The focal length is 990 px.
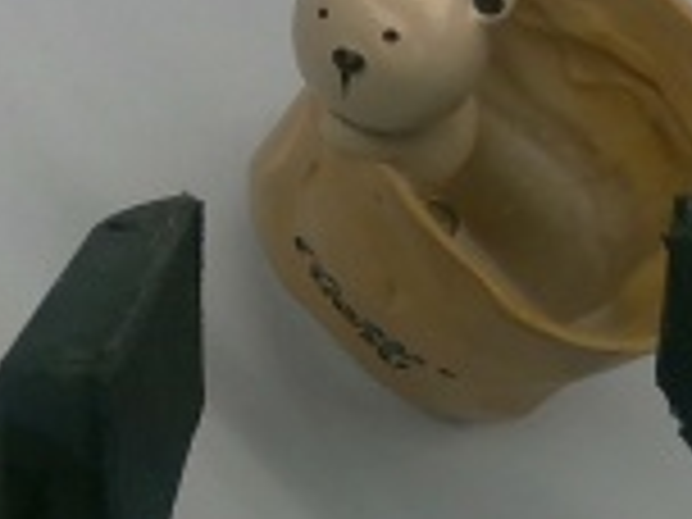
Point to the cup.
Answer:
(521, 243)

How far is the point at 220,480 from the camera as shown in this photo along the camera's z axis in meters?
0.204

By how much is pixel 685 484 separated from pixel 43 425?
0.187m

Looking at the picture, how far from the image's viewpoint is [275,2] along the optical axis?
0.241 meters

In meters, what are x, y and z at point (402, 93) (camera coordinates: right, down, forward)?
(0.007, -0.021, 0.121)

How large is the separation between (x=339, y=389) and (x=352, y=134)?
0.288 feet

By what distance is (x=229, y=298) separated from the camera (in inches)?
8.50

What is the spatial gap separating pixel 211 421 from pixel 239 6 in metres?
0.100

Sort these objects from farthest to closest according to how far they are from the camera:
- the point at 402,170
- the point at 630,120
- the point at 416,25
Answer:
the point at 630,120, the point at 402,170, the point at 416,25

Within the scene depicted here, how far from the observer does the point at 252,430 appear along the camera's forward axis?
0.684 ft

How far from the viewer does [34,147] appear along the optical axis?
21.8cm

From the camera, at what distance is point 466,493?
0.213m

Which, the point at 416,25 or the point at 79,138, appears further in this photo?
the point at 79,138

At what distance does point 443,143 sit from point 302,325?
85 millimetres

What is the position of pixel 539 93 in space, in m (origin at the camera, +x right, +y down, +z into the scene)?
(0.041, -0.036, 0.211)

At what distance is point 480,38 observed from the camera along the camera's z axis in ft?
0.412

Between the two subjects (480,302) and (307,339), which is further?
(307,339)

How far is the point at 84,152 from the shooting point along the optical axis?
22.0 cm
